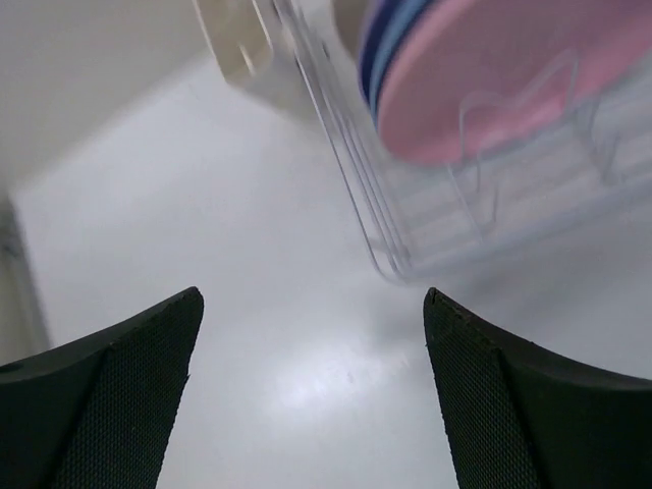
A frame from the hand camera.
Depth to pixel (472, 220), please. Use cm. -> Roughly 35.1 cm
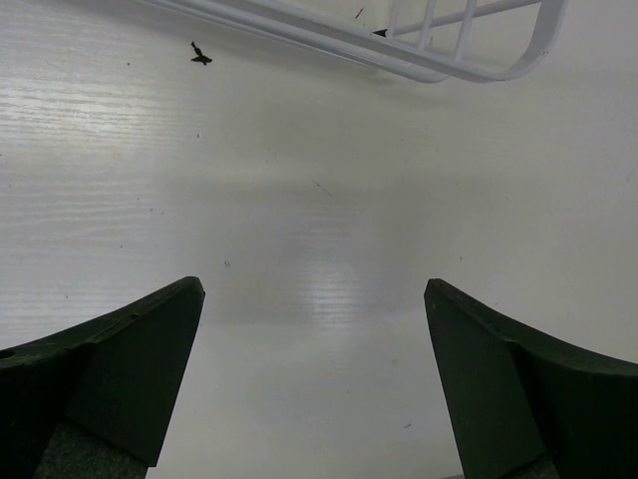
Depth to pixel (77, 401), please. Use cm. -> Roughly 8.0 cm
